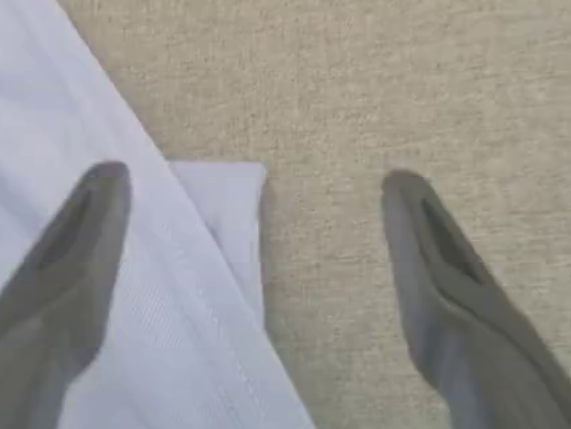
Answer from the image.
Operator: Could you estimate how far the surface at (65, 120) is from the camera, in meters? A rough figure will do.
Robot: 0.21 meters
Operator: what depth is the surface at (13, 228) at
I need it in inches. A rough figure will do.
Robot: 8 inches
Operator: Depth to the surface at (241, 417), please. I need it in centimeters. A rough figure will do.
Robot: 18 centimeters
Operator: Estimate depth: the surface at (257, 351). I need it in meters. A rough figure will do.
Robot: 0.18 meters
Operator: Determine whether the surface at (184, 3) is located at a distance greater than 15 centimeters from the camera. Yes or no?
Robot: yes
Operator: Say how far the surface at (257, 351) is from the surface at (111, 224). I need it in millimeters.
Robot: 94 millimeters
